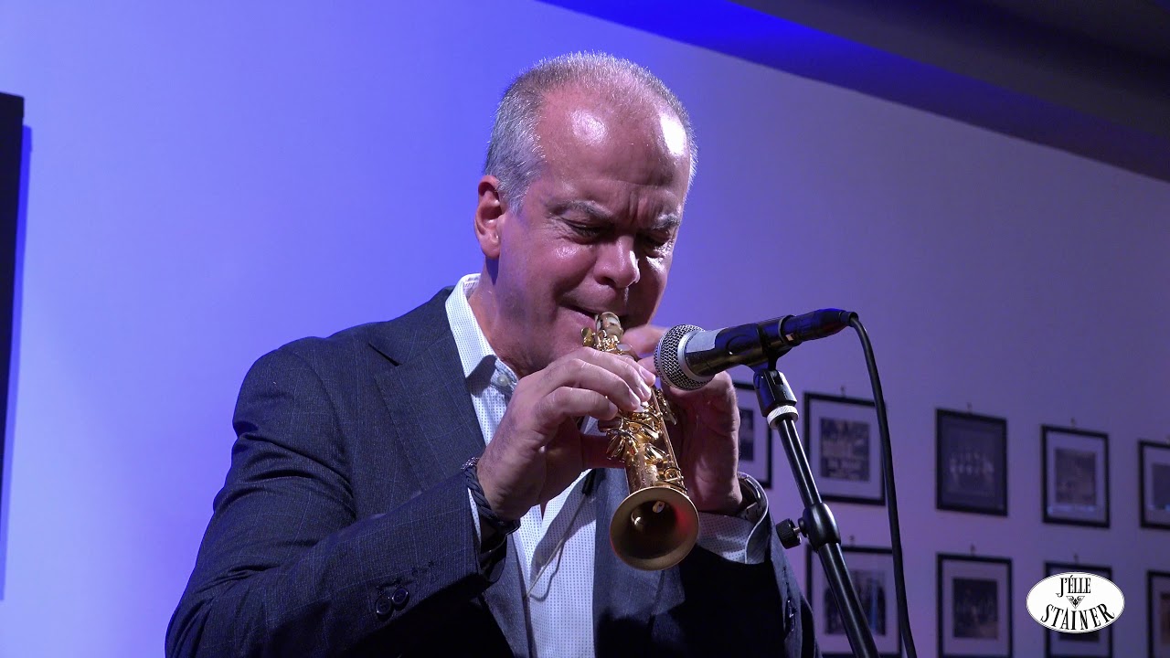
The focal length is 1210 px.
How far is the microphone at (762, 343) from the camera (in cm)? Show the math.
Edges: (655, 347), (849, 325)
True size across the view ≈ 26.5 cm
Size in the image = √((849 − 655)² + (347 − 325)²) = 195 px
Distance from the camera = focal length × true size ÷ size in the image = 1210 × 26.5 ÷ 195 = 164.4 cm
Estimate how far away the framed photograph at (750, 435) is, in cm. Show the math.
Edges: (751, 383), (759, 483)
True size across the view ≈ 33.5 cm
Size in the image = √((759 − 751)² + (483 − 383)²) = 100 px
Distance from the camera = focal length × true size ÷ size in the image = 1210 × 33.5 ÷ 100 = 405.4 cm
